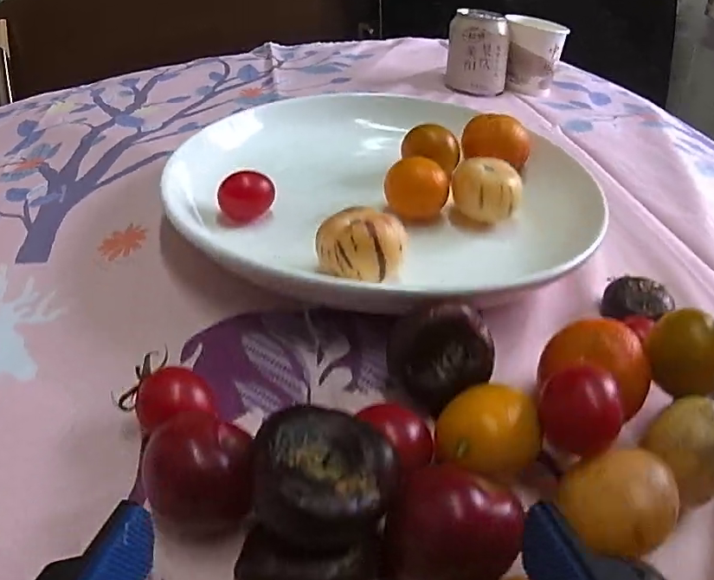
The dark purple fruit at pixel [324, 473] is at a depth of 14 cm.
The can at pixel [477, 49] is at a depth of 51 cm.
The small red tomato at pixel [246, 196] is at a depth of 28 cm.
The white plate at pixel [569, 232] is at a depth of 28 cm.
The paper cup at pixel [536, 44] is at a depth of 51 cm.
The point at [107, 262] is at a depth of 28 cm.
